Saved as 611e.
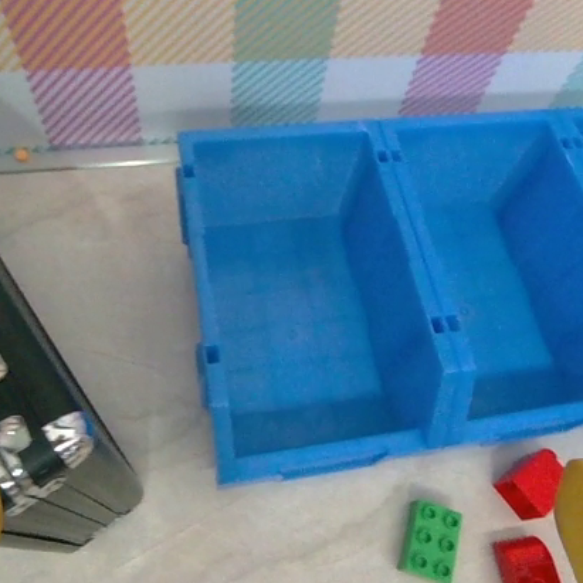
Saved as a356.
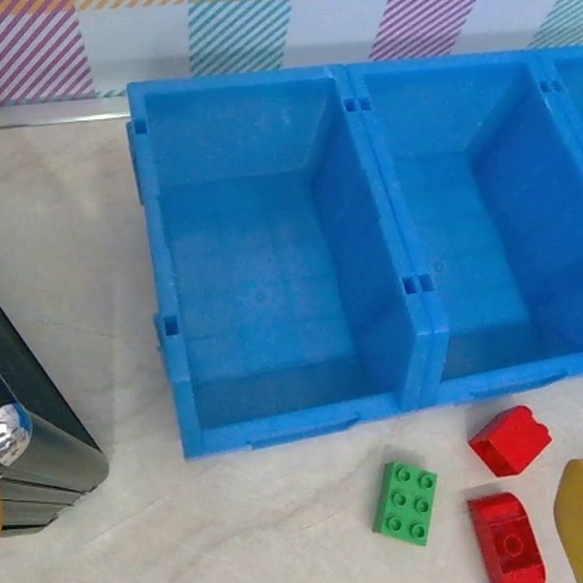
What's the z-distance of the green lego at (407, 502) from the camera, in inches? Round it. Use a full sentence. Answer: The camera sees the green lego at (407, 502) at a depth of 15in.
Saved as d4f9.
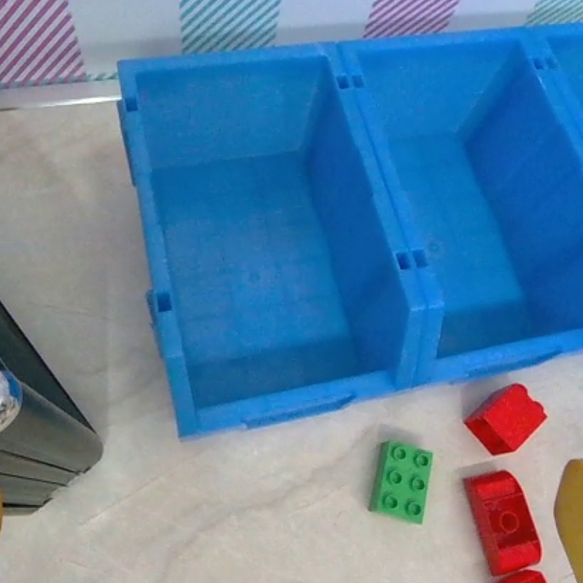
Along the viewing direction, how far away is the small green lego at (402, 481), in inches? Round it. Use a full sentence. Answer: Measured from the camera, the small green lego at (402, 481) is 15in away.
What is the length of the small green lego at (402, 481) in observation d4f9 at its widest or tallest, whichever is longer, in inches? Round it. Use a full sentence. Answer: At full length, the small green lego at (402, 481) in observation d4f9 measures close to 2in.
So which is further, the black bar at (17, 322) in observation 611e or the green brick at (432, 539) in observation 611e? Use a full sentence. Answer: Of the black bar at (17, 322) in observation 611e and the green brick at (432, 539) in observation 611e, the more remote from the camera is the green brick.
